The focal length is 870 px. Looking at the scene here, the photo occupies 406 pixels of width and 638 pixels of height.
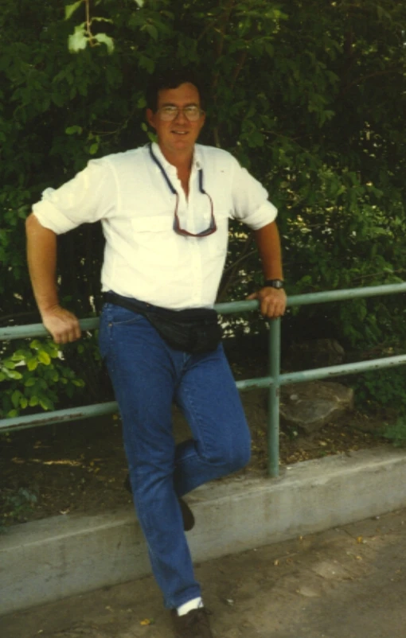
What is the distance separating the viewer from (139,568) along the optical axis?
3.65 meters

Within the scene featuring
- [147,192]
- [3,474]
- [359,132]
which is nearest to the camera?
[147,192]

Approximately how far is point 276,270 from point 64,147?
3.51ft

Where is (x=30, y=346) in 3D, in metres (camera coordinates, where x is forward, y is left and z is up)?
(3.46, 0.69, -0.11)

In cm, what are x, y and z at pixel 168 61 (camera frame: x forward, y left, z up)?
(369, 15, 109)

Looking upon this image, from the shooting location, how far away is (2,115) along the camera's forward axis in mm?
3844

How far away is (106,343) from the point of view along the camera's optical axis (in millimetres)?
3287

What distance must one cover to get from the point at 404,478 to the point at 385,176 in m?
1.57

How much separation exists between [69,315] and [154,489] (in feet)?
2.36

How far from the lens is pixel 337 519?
4.12 metres

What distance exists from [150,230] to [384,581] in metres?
1.77

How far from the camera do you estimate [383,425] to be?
4.61 meters

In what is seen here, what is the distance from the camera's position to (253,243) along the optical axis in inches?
184

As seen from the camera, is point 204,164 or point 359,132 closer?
point 204,164

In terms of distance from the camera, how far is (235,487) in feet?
12.8

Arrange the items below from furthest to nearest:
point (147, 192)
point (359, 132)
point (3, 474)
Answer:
point (359, 132) > point (3, 474) > point (147, 192)

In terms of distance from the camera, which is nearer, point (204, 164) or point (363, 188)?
point (204, 164)

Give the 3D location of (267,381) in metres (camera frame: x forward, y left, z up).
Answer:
(3.84, -0.28, -0.28)

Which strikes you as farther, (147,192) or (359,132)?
(359,132)

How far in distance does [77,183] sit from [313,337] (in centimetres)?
270

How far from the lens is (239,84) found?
4.01 m

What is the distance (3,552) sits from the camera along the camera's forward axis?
3322 millimetres

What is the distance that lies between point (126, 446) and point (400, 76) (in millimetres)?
2499
